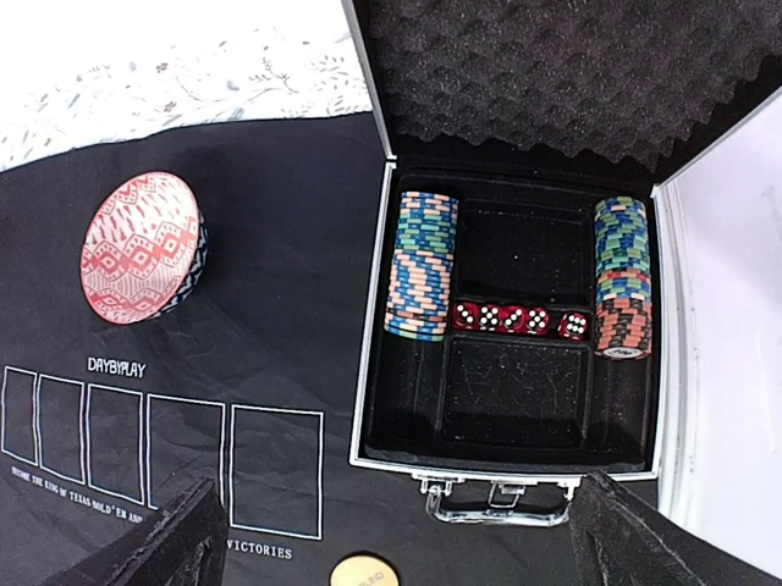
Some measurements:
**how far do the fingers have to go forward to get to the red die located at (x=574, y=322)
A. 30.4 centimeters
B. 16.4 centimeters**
B. 16.4 centimeters

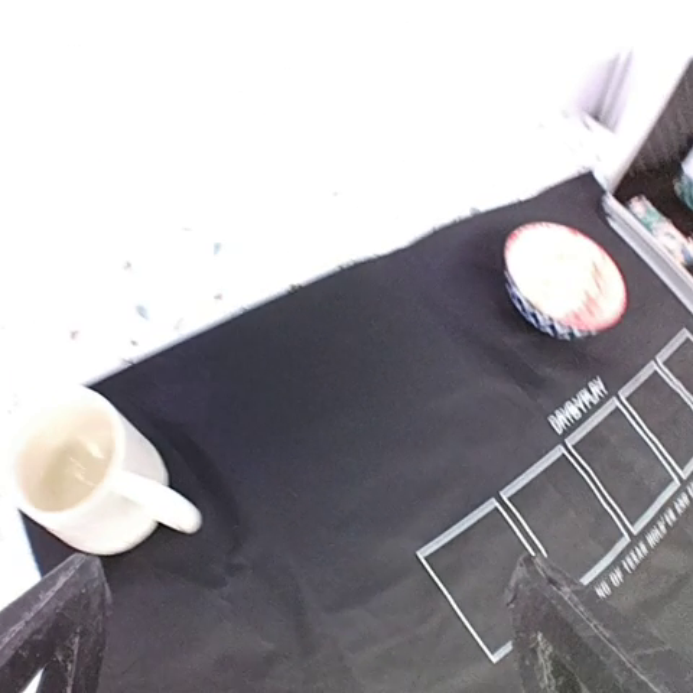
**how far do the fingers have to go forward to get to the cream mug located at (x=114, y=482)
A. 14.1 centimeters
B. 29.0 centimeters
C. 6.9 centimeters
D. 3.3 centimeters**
A. 14.1 centimeters

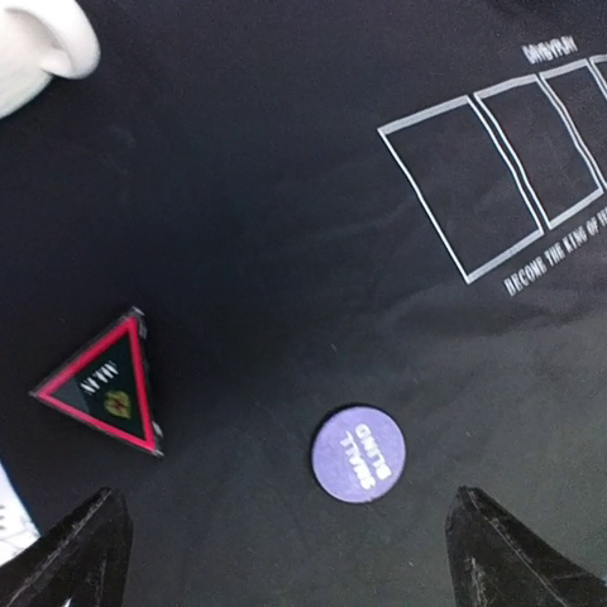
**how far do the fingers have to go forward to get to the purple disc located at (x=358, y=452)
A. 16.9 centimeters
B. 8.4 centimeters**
B. 8.4 centimeters

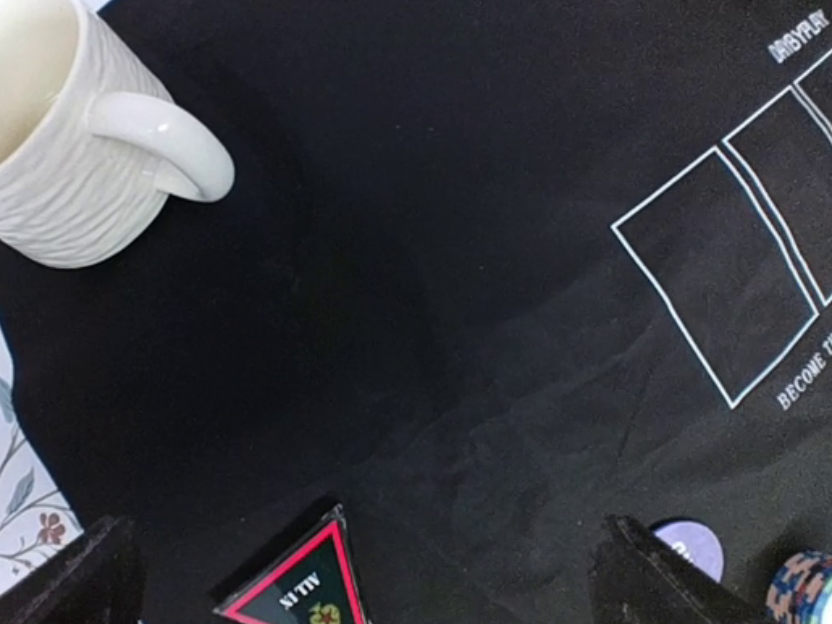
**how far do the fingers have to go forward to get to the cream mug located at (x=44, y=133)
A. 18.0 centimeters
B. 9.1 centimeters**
B. 9.1 centimeters

